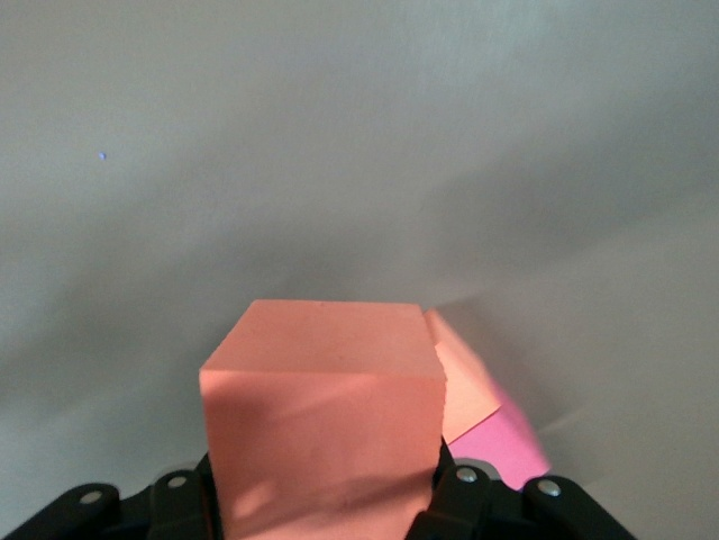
the point at 242,424 vs the point at 90,138, which is further away
the point at 90,138

Give me the depth of the point at 229,377.
10.5 cm

Estimate how far from the lens the point at 82,322 is.
34.4 cm

What's the range from the camera to the point at 381,30?
27.3 cm

Distance of the point at 525,484 from camera < 5.4 cm? True or false?
false

How far away from the viewer does the point at 485,477 sit?
11.2 cm

